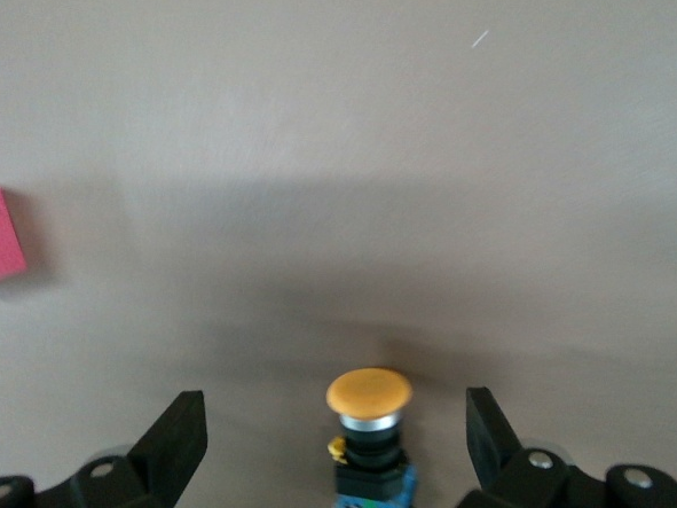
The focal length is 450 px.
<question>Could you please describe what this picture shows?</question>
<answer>A push button with a rounded yellow-orange top stands between two black gripper fingers, with part of a pink object at the left edge.</answer>
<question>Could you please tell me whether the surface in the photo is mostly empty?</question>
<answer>Yes, most of the surface is empty.</answer>
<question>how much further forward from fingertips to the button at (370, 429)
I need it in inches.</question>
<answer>1.0 inches</answer>
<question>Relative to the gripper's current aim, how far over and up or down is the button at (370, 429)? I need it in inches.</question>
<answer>Right 0.5 inches / down 1.1 inches</answer>
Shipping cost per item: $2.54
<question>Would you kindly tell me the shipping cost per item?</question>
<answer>$2.54 per item</answer>
